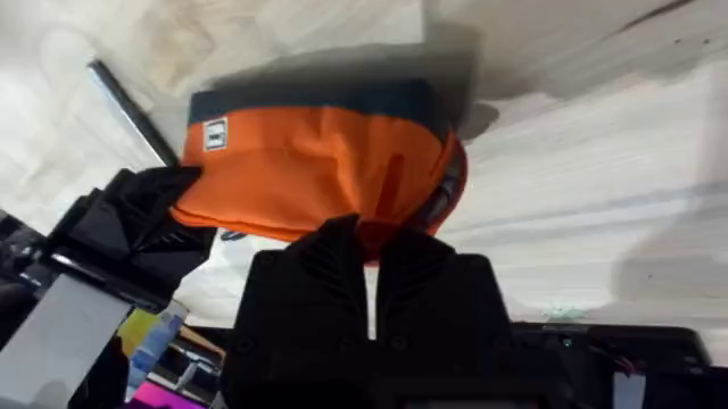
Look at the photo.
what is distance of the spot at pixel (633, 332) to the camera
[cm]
36.3

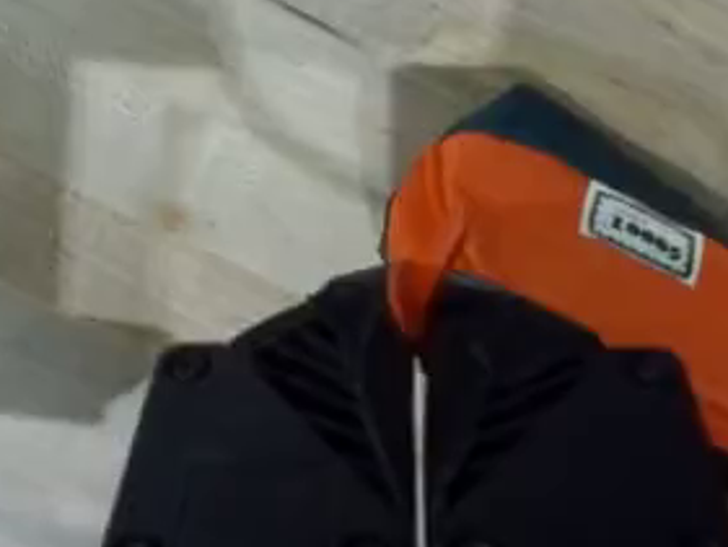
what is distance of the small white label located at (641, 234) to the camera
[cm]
23.7

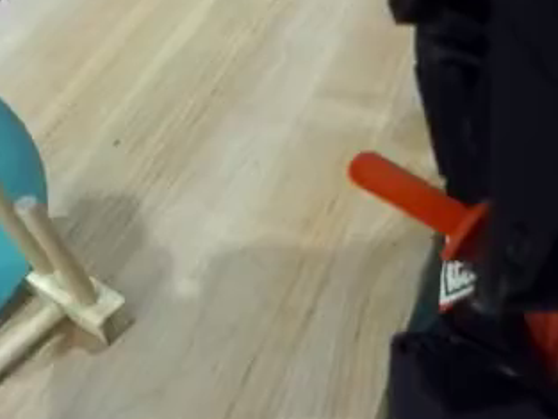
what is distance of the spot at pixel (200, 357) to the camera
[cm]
26.4

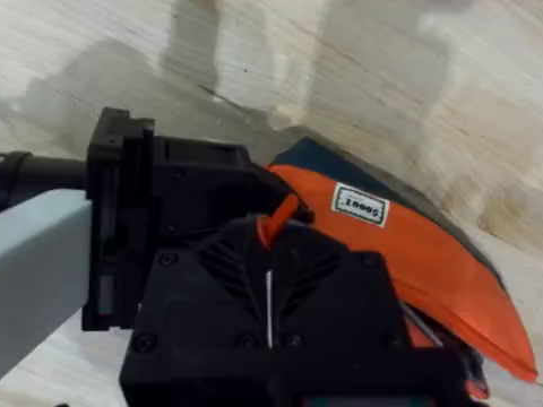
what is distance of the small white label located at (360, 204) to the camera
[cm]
23.4

